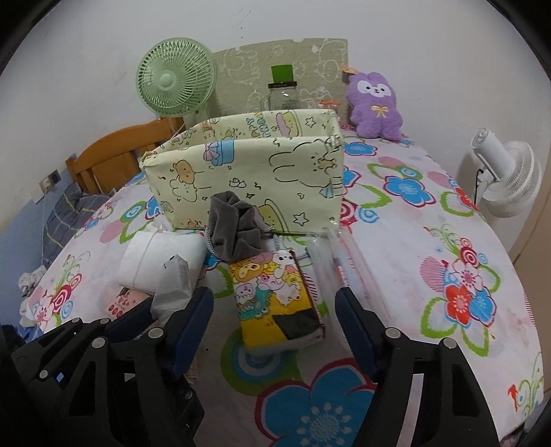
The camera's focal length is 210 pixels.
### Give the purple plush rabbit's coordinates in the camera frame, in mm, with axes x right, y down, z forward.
(244, -308, 396)

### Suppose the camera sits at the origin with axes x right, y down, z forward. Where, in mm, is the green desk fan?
(-218, -349, 340)

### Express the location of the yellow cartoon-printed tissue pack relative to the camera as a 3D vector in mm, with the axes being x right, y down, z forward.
(1, 39, 132)

